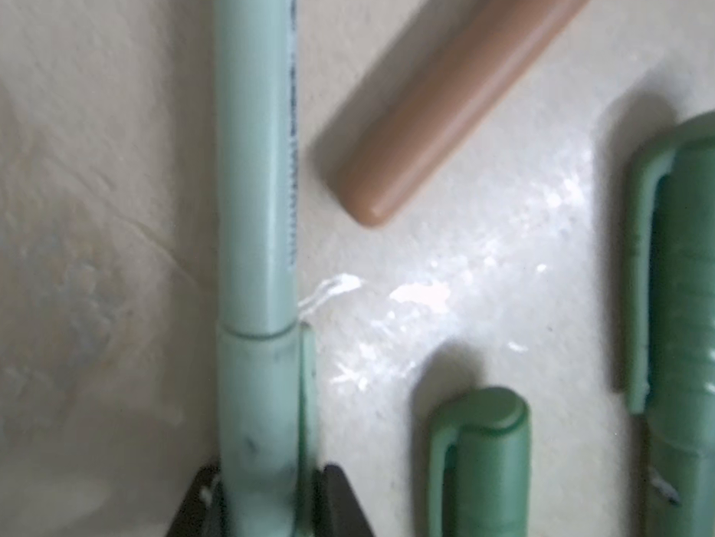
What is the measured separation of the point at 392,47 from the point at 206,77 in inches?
1.06

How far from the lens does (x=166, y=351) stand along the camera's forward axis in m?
0.078

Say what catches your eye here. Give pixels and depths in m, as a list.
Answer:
- pale mint pen cap (257, 393): 0.075 m

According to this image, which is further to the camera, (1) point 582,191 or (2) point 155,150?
(1) point 582,191

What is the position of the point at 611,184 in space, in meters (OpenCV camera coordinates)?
(0.041, -0.014, 0.093)

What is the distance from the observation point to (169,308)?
0.076 m

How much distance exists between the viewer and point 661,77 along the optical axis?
88 millimetres

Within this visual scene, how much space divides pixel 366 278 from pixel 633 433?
2.55 inches

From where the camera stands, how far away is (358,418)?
3.70 inches

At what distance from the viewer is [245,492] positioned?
0.080 m

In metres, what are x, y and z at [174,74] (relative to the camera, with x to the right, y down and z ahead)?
(-0.025, -0.025, 0.064)

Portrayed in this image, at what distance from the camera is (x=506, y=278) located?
0.093 metres

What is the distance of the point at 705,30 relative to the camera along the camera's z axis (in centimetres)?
8.8

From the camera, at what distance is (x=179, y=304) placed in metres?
0.076

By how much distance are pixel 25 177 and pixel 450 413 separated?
0.256 ft

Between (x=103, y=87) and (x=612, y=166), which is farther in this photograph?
(x=612, y=166)

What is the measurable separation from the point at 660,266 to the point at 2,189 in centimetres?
10.7

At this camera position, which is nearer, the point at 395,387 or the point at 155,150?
the point at 155,150
